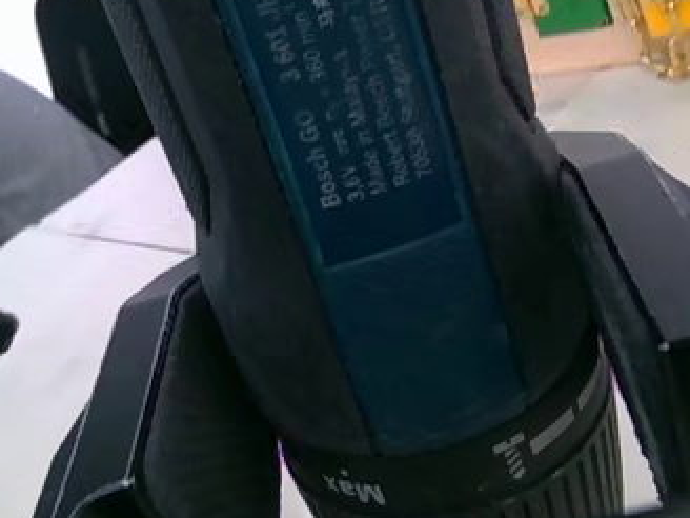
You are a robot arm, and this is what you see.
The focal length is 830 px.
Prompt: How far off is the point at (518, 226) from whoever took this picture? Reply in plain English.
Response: From the viewpoint of this photo, the point at (518, 226) is 7.1 cm away.

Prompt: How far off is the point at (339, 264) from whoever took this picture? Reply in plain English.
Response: From the viewpoint of this photo, the point at (339, 264) is 6.9 cm away.

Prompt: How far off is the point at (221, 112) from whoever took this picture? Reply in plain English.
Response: From the viewpoint of this photo, the point at (221, 112) is 6.4 cm away.

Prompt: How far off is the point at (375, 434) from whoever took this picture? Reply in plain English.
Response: From the viewpoint of this photo, the point at (375, 434) is 7.6 cm away.

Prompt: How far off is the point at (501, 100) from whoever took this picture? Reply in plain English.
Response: From the viewpoint of this photo, the point at (501, 100) is 6.7 cm away.

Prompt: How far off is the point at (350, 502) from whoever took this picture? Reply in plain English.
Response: From the viewpoint of this photo, the point at (350, 502) is 8.2 cm away.

